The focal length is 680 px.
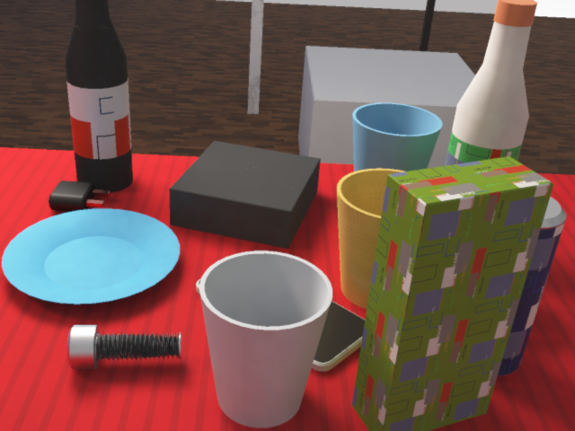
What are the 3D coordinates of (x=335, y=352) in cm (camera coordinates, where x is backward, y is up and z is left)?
(-50.2, -10.1, -3.5)

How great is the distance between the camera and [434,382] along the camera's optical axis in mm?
429

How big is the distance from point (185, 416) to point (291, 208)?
232 millimetres

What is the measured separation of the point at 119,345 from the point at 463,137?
334mm

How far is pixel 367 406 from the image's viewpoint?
44.6 centimetres

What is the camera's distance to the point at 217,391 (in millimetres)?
449

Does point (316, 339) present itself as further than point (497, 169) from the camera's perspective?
Yes

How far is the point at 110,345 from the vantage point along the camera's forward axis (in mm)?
473

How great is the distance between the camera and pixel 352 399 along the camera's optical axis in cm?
47.3

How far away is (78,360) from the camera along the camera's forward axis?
462mm

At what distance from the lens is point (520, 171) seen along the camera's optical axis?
15.43 inches

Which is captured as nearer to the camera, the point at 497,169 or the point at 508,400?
the point at 497,169

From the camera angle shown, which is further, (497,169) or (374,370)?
(374,370)

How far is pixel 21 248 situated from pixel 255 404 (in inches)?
10.97

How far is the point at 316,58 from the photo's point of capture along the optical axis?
2.445 m

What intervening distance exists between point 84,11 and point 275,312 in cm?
35.2

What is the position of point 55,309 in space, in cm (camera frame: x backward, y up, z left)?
(-53.4, -7.5, 18.6)
